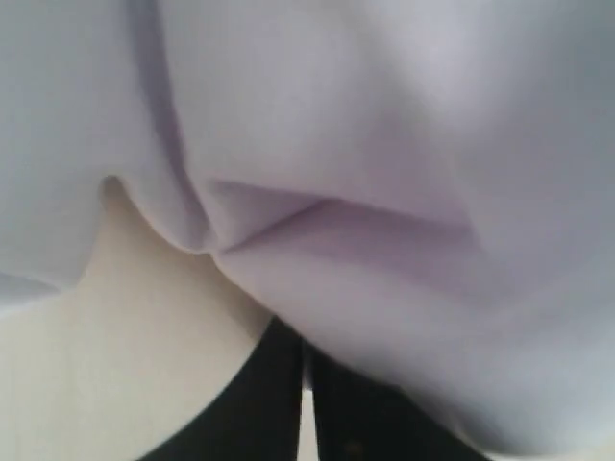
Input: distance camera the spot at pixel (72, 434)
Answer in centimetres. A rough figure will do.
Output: 11 cm
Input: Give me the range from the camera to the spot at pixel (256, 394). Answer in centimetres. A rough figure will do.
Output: 8 cm
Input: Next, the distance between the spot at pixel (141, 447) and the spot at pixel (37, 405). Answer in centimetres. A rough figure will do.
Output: 3 cm
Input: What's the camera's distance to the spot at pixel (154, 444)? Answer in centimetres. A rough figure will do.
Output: 11 cm
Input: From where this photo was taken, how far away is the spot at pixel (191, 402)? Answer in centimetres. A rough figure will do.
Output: 12 cm
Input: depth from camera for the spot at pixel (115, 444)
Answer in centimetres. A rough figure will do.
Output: 11 cm
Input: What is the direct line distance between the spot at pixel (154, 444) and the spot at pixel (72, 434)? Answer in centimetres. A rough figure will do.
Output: 2 cm
